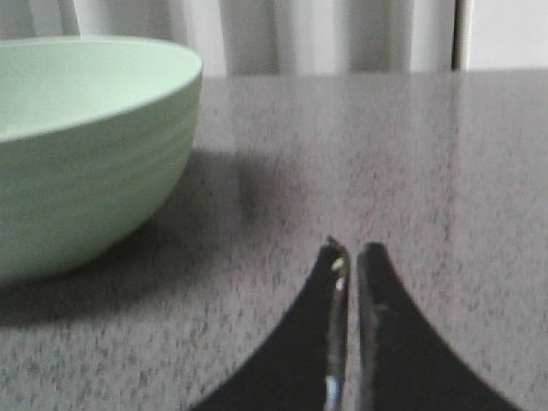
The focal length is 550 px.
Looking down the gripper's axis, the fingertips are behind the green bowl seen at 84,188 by 111 mm.
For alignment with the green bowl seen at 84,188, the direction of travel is left.
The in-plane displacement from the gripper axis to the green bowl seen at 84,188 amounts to 110 mm left and 32 mm down.
